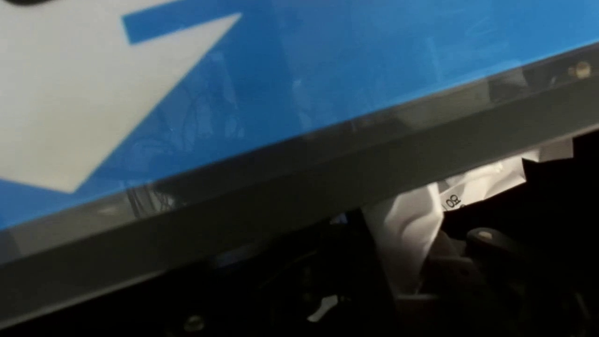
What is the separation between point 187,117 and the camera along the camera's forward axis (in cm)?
8.9

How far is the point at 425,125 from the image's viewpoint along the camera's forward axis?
9.2cm

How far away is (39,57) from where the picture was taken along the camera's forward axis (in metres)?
0.086

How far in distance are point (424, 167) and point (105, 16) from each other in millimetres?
91

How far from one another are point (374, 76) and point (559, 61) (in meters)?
0.051

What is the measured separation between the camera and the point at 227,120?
0.089 meters

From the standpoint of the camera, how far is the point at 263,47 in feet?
0.292

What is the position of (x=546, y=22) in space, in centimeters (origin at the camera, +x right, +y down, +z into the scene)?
(6.6, -4.0, 9.3)

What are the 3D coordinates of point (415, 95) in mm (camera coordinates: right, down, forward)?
(31, -20, 92)

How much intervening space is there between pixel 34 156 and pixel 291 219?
0.067m

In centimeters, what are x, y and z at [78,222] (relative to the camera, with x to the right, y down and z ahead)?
(-5.7, 1.4, 8.9)

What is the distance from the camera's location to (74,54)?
0.087 m

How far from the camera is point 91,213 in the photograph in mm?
89

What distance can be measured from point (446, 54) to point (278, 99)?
4.6cm

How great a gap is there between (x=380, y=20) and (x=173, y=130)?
61 mm

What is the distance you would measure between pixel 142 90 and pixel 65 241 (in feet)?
0.144

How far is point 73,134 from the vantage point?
3.45 inches

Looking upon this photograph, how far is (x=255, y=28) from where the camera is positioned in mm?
89
